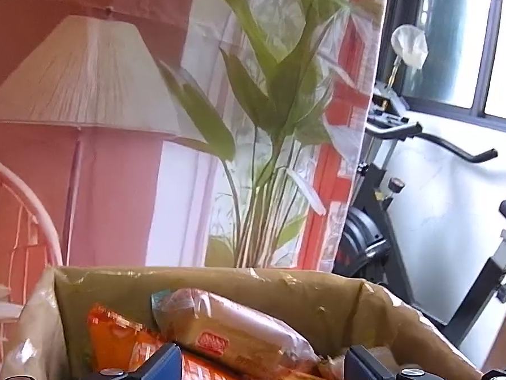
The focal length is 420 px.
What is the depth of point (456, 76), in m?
1.581
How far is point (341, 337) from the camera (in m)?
0.391
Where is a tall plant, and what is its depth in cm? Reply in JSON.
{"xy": [282, 88], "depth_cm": 56.7}
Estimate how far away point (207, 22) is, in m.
0.454
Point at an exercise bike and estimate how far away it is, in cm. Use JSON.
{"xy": [367, 251], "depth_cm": 139.0}
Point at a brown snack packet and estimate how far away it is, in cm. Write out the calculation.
Pixel: (254, 344)
Edges: (221, 362), (243, 306)
Apparent span = √((243 − 221)² + (362 − 306)²) = 60 px
Actual span ≈ 4.1 cm
Depth = focal length × actual span ÷ apparent span = 420 × 4.1 ÷ 60 = 28.7 cm
